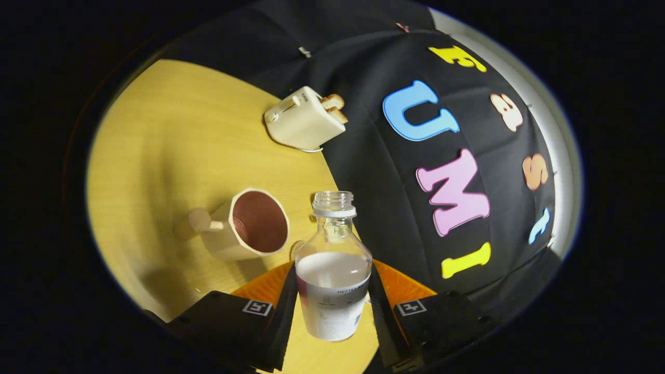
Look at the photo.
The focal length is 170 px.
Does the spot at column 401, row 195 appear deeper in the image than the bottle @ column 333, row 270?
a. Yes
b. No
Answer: a
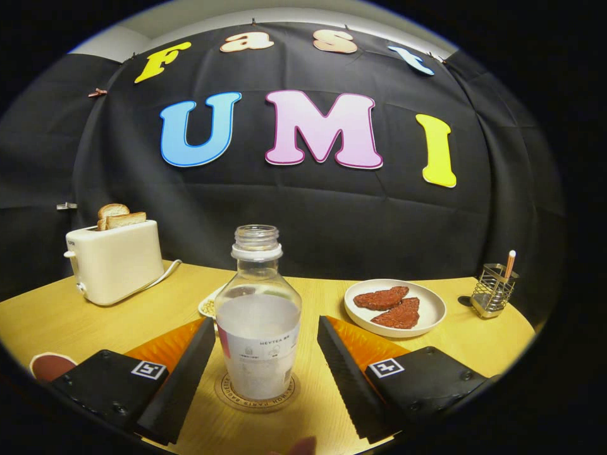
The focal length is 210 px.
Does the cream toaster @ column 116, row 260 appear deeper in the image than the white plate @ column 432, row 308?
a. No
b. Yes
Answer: a
